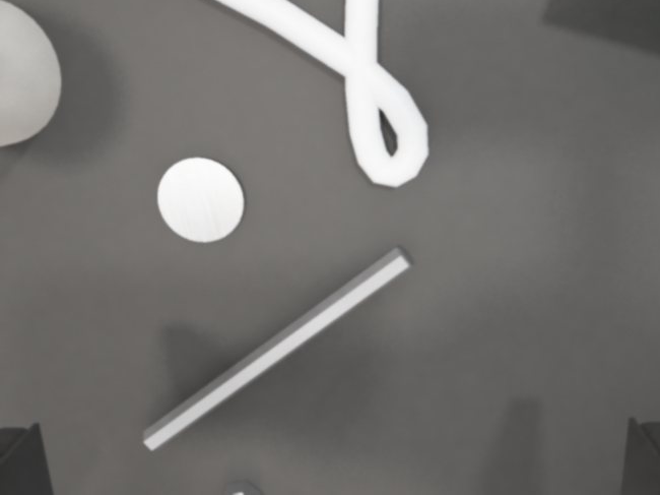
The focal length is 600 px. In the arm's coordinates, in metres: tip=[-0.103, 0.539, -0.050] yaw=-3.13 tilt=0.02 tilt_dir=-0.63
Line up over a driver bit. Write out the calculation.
Driver bit: pixel (278, 348)
Going straight down, the gripper lands at: (349, 335)
Offset right in the picture ~ -0.017 m
Offset up in the picture ~ 0.000 m
Picture right, in the arm's axes = (cos(yaw), sin(yaw)) = (cos(-3.13), sin(-3.13)) = (-1.000, -0.012)
Picture up, in the arm's axes = (-sin(yaw), cos(yaw)) = (0.012, -1.000)
Move = offset right * picture right + offset up * picture up = -0.017 * (-1.000, -0.012) + 0.000 * (0.012, -1.000) = (0.017, 0.000) m
Goal = tip + move = (-0.103, 0.539) + (0.017, 0.000) = (-0.086, 0.539) m
Distance to move = sqrt(0.017**2 + 0.000**2) = 0.017 m
Lined up already (within 0.02 m)? 0.017 < 0.02, so yes
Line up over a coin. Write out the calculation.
Coin: pixel (201, 199)
Going straight down, the gripper lands at: (349, 335)
Offset right in the picture ~ -0.034 m
Offset up in the picture ~ 0.037 m
Picture right, in the arm's axes = (cos(yaw), sin(yaw)) = (cos(-3.13), sin(-3.13)) = (-1.000, -0.012)
Picture up, in the arm's axes = (-sin(yaw), cos(yaw)) = (0.012, -1.000)
Move = offset right * picture right + offset up * picture up = -0.034 * (-1.000, -0.012) + 0.037 * (0.012, -1.000) = (0.034, -0.037) m
Goal = tip + move = (-0.103, 0.539) + (0.034, -0.037) = (-0.069, 0.502) m
Distance to move = sqrt(0.034**2 + (-0.037)**2) = 0.050 m
Lined up already (within 0.02 m)? 0.050 >= 0.02, so no
